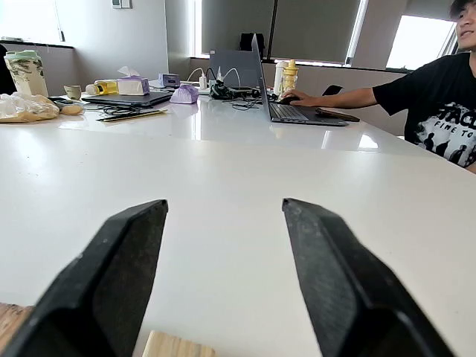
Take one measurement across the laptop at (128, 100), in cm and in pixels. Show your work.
True size ≈ 27.7 cm
Endpoints: (89, 102), (169, 98)
Size in pixels = sqrt((169 - 89)^2 + (102 - 98)^2) = 80 px
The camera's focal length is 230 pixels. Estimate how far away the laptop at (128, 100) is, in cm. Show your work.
Distance = focal length * true size / size in pixels = 230 * 27.7 / 80 = 79.6 cm
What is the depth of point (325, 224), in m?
0.07
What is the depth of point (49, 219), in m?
0.22
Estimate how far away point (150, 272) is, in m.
0.08
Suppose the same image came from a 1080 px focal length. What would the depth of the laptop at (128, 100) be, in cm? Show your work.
Distance = focal length * true size / size in pixels = 1080 * 27.7 / 80 = 373.9 cm
